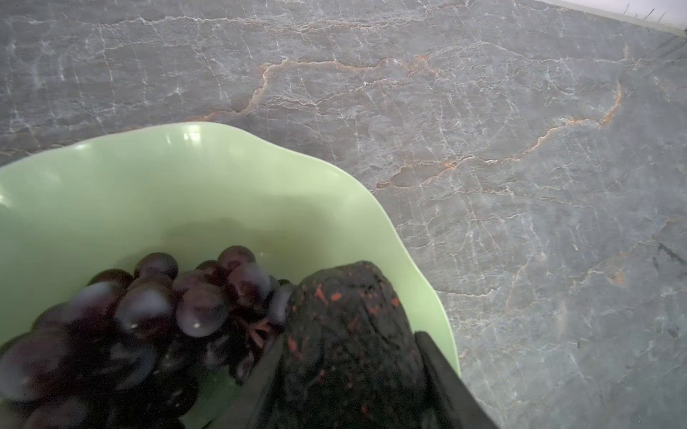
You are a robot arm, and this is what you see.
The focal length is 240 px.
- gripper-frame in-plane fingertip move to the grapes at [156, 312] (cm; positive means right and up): -6.7, 1.9
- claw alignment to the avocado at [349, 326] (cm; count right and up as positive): 0.2, 2.9
